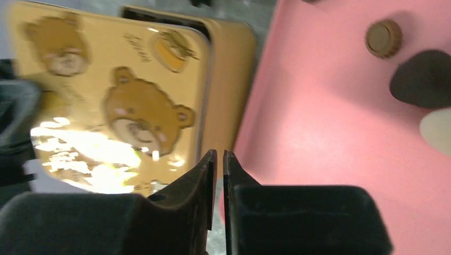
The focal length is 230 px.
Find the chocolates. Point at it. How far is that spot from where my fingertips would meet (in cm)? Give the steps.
Where the fingertips would meet: pixel (220, 155), depth ~ 14.9 cm
Chocolates: pixel (383, 38), depth ~ 14.7 cm
Ahead = object depth - fingertip depth = 14.7 - 14.9 = -0.2 cm
Right of the fingertips ~ 10.5 cm
Down from the fingertips ~ -7.5 cm
Total distance = sqrt(ahead**2 + right**2 + down**2) = sqrt((-0.2)**2 + 10.5**2 + (-7.5)**2) = 12.9 cm
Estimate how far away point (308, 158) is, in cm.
21.2
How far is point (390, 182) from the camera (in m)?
0.17
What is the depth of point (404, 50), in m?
0.15
